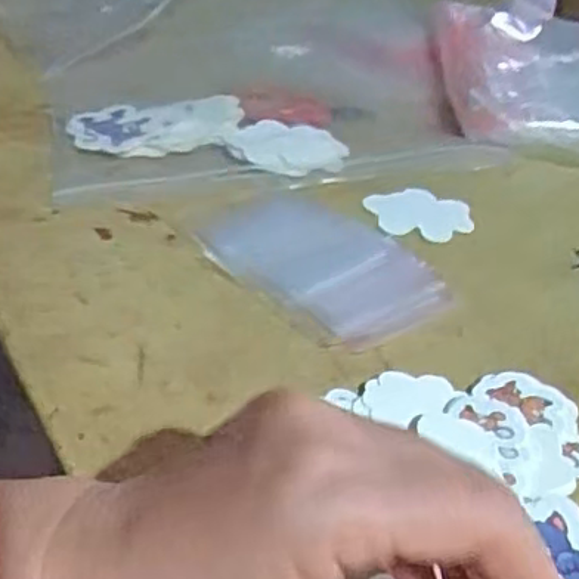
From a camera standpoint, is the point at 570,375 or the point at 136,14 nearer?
the point at 570,375

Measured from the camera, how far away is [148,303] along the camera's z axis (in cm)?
42.0

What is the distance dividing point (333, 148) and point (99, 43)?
0.755 feet

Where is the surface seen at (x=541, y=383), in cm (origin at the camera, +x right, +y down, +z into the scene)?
(11.4, 4.3, 37.8)

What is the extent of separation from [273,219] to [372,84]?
7.33 inches

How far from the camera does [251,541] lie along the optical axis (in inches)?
7.35

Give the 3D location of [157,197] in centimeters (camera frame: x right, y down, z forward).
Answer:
(-7.8, -5.4, 50.1)

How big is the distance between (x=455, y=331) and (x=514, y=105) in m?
0.204

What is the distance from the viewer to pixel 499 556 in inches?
7.48

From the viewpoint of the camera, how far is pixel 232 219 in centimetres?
48.0

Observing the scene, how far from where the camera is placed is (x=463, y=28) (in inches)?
25.79

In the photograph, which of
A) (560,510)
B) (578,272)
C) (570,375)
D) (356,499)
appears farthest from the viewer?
(578,272)

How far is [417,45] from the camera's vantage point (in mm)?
652

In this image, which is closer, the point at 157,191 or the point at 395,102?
the point at 157,191

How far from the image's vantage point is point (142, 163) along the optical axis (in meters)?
0.529

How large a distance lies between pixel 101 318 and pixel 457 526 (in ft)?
0.865

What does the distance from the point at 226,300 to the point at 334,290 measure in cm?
5.5

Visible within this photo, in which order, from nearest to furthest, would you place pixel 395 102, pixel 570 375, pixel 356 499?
1. pixel 356 499
2. pixel 570 375
3. pixel 395 102

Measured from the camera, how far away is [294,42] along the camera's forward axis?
0.682 meters

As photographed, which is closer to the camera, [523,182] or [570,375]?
[570,375]

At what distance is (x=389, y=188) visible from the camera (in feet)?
1.699

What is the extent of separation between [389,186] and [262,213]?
0.277ft

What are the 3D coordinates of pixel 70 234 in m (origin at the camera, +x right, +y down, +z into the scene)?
(-0.123, -0.031, 0.471)
